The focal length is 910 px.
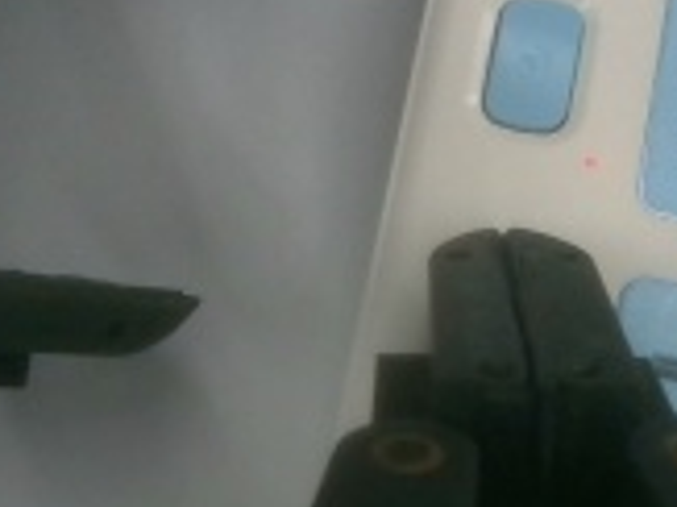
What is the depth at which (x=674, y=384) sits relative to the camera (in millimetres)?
109

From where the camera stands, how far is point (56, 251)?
0.497 ft

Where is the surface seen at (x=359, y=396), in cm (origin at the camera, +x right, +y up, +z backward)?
(0.2, -1.4, -9.2)

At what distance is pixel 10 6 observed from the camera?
15.8 centimetres

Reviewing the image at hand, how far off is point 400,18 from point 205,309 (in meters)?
0.06

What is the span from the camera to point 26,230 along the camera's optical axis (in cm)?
15.2

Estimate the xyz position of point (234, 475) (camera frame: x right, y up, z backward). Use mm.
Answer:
(-16, -35, -143)

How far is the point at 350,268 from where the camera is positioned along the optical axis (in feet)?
0.48

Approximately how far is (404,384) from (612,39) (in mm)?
59

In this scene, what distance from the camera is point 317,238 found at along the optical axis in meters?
0.15

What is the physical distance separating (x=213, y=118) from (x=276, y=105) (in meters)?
0.01

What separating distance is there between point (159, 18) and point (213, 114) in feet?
0.06

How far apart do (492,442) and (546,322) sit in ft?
0.04

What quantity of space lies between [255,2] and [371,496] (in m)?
0.11

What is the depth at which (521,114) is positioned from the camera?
0.12 m

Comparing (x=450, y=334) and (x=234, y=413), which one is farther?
(x=234, y=413)

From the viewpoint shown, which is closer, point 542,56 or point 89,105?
point 542,56

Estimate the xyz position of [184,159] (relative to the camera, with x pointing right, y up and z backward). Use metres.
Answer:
(-0.025, 0.015, -0.151)

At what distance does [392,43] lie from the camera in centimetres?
15.0

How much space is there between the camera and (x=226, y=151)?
151mm

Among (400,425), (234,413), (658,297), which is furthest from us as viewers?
(234,413)

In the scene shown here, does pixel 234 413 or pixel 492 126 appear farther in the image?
pixel 234 413

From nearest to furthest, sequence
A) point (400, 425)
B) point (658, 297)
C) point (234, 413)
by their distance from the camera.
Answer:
point (400, 425) → point (658, 297) → point (234, 413)
